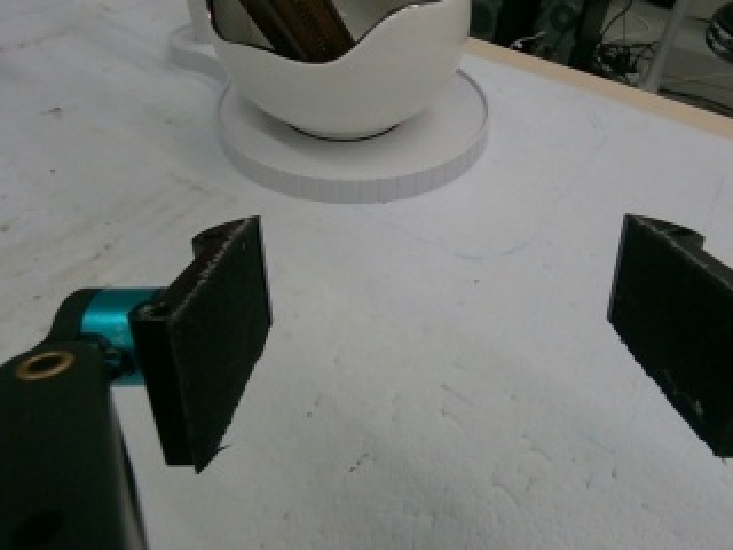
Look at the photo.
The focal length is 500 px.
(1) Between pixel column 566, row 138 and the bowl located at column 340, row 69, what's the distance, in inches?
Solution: 6.4 inches.
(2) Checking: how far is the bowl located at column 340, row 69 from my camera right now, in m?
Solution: 0.221 metres.
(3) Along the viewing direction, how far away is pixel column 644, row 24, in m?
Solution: 2.062 metres.
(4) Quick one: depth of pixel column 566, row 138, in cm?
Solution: 30.6 centimetres.
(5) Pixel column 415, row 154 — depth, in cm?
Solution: 27.1 centimetres.
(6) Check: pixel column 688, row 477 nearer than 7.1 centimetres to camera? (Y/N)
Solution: N.
